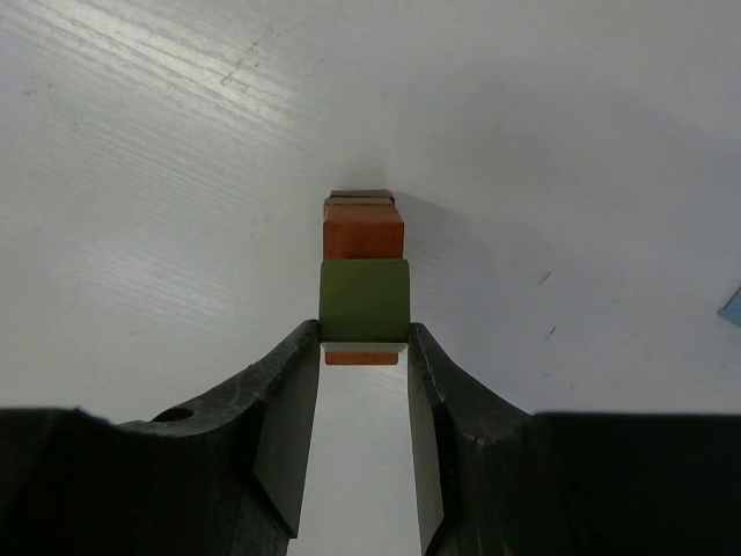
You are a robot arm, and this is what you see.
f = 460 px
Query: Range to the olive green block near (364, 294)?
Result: 15.2 cm
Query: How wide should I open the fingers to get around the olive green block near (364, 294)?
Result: 3.0 cm
